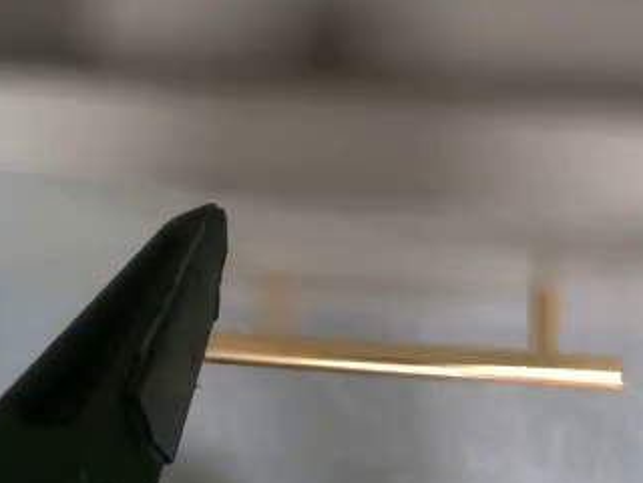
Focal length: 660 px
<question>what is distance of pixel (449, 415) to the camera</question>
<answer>about 66.5cm</answer>
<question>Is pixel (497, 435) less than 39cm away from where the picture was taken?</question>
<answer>no</answer>
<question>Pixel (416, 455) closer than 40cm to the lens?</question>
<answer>no</answer>
